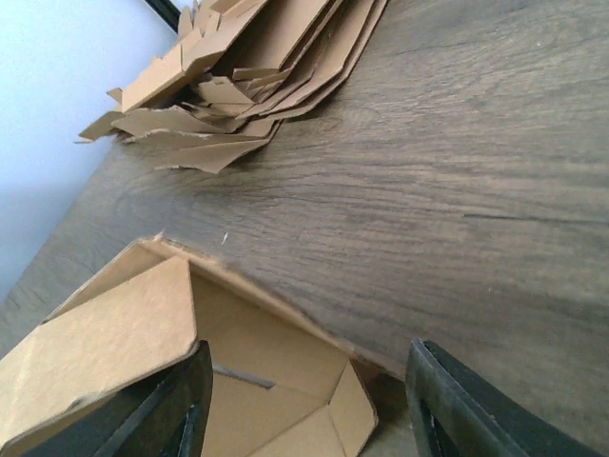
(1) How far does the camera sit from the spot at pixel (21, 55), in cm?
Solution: 63.9 centimetres
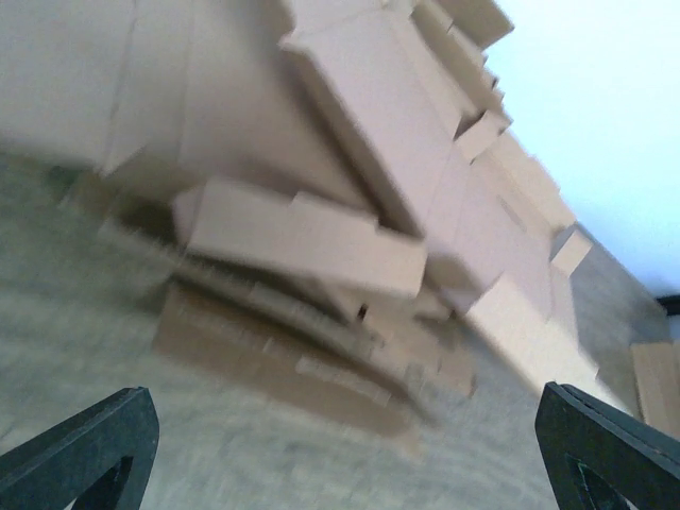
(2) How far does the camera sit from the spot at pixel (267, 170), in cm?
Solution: 21.9 centimetres
